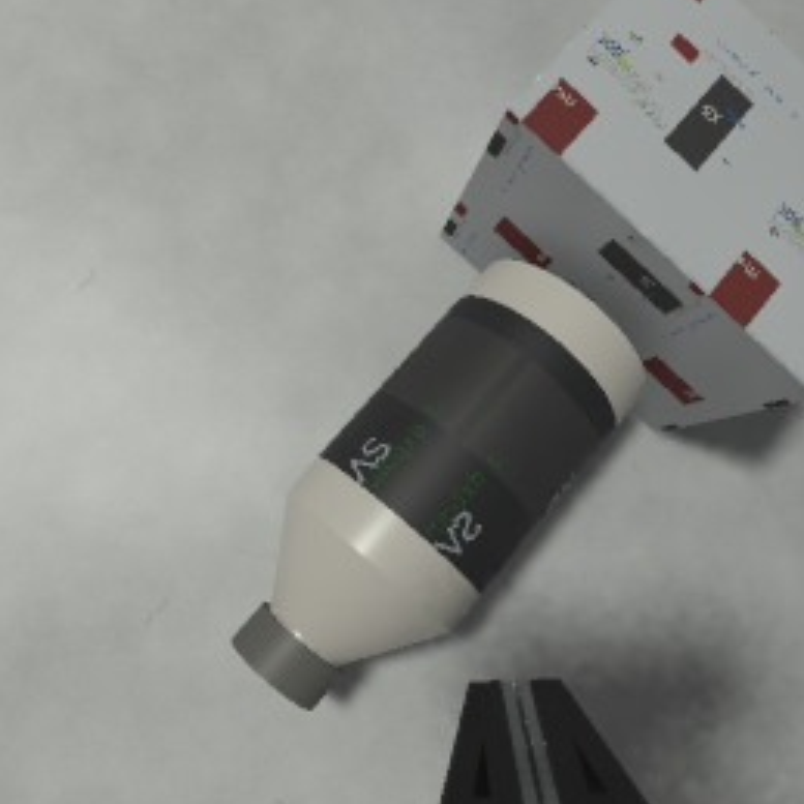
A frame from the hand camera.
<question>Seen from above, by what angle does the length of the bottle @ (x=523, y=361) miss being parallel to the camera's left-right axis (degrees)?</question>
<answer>~49°</answer>
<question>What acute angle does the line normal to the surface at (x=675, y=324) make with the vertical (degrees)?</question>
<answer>~90°</answer>
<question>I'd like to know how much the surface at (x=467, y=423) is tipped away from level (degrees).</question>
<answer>~13°</answer>
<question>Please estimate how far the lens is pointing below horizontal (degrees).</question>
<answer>~79°</answer>
